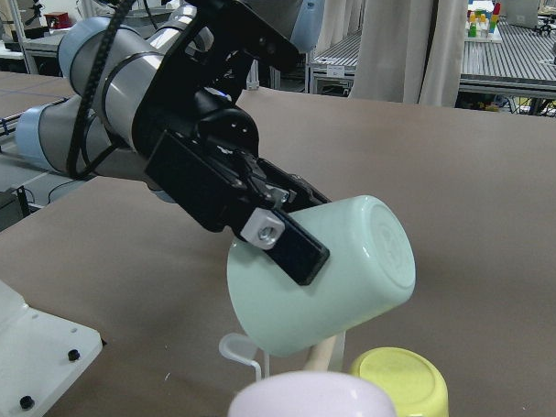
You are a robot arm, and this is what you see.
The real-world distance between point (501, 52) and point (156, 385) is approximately two thousand two hundred eighty-two millimetres.
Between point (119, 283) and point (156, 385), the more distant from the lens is point (119, 283).
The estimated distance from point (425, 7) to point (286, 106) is seven hundred forty millimetres.
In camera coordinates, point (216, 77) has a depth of two hundred ninety-nine millimetres.
